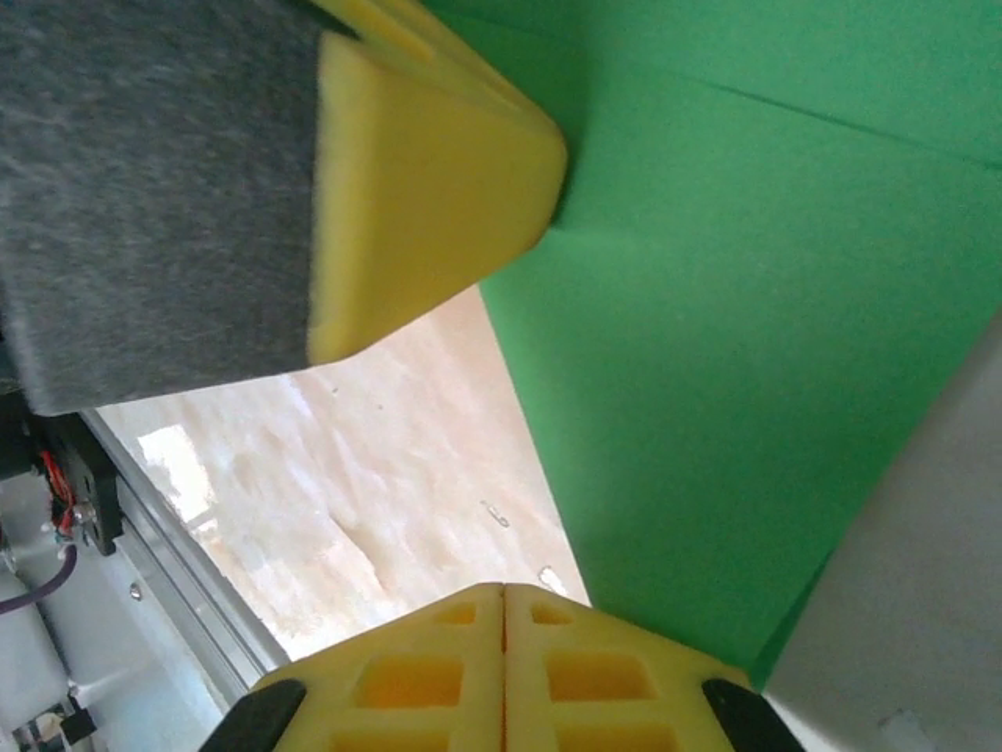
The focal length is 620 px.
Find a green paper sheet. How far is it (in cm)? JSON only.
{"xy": [753, 293], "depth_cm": 7.3}
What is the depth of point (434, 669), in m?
0.072
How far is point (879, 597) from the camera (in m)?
0.074
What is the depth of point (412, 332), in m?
0.118
